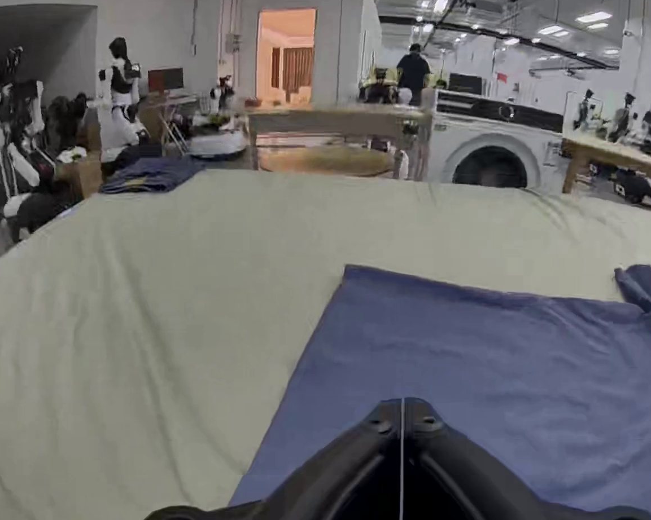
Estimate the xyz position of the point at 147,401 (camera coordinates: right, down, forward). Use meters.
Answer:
(-0.178, 0.132, 0.267)

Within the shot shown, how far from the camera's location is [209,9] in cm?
443.2

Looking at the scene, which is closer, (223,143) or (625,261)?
(625,261)

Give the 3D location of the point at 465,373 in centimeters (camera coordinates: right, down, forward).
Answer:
(13.2, 11.2, 27.8)

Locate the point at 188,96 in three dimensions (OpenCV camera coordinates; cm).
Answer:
(-243.4, -268.2, 476.5)

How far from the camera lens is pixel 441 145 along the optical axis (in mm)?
1189

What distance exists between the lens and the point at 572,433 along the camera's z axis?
0.197 meters

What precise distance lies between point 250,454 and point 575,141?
5.018 ft

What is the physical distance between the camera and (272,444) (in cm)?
23.6

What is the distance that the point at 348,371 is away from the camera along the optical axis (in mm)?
297

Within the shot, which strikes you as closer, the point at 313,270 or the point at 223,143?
the point at 313,270

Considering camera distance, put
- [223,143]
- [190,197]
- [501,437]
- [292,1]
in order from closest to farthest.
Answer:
[501,437]
[190,197]
[223,143]
[292,1]

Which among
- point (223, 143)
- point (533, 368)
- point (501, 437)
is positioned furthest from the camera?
point (223, 143)

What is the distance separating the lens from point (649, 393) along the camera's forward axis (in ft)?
0.663

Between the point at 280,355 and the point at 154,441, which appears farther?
the point at 280,355

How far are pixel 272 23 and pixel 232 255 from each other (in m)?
6.830

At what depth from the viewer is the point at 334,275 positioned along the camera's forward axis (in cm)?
45.0

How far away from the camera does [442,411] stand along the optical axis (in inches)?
9.62

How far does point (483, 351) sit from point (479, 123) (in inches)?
44.18

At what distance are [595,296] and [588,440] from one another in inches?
11.13

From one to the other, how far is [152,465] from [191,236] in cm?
41.9

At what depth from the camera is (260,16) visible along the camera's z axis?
4996 mm

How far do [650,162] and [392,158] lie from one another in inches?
55.64
